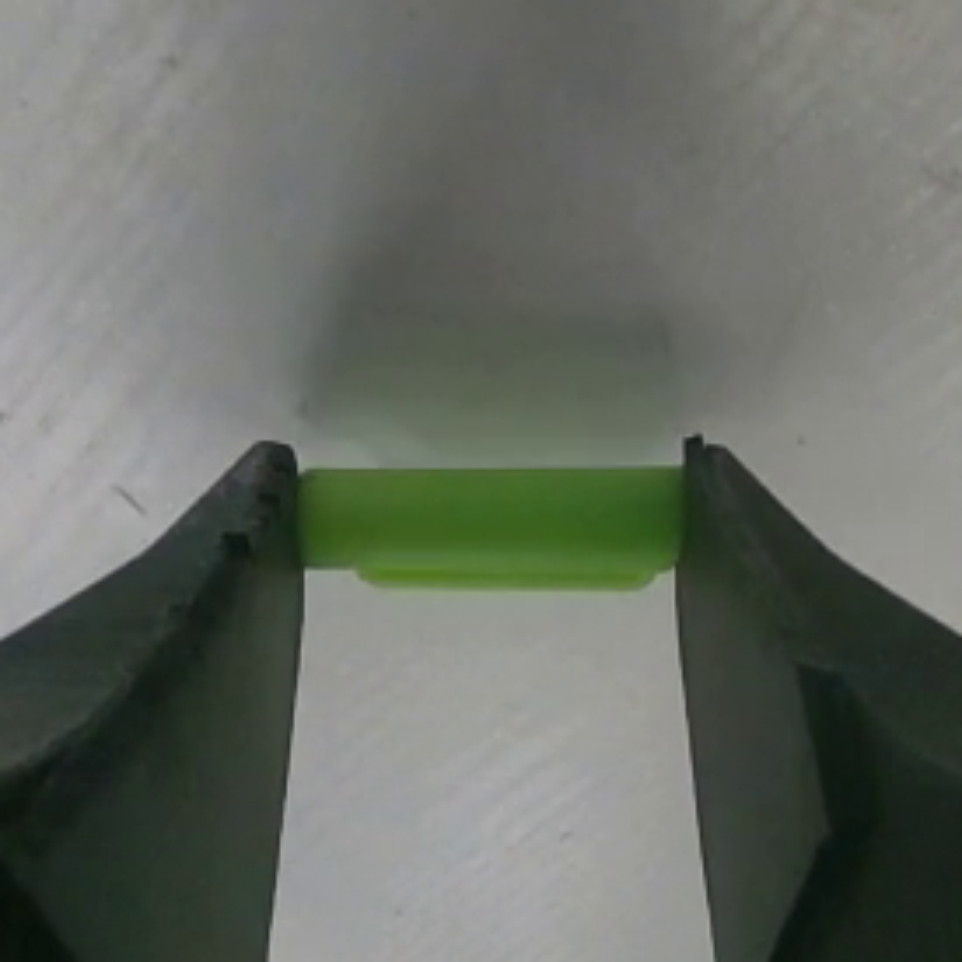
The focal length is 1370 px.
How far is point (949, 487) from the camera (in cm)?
16.4
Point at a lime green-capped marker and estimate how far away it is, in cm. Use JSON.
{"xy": [568, 529], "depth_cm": 13.3}
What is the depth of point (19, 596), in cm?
16.8
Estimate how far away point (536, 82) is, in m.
0.138
